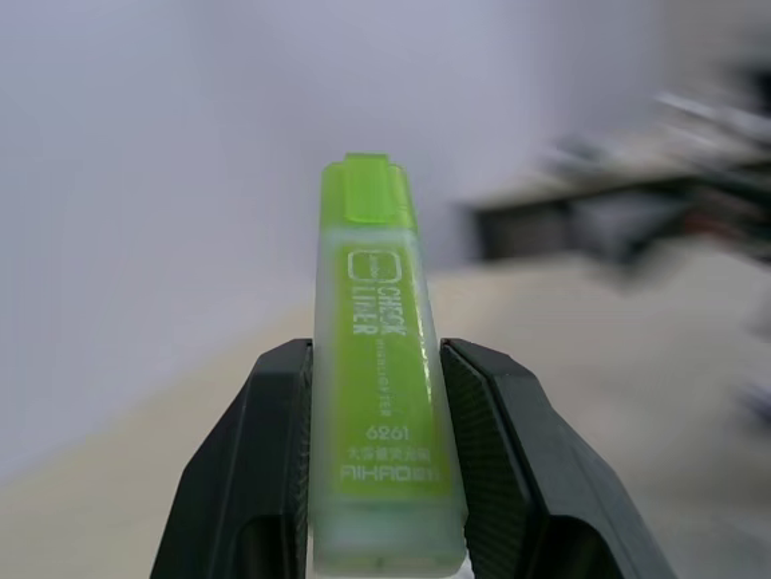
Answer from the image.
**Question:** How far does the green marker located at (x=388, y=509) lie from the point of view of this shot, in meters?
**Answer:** 0.074 meters or so.

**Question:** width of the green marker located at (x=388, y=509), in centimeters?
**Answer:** 2.1 centimeters

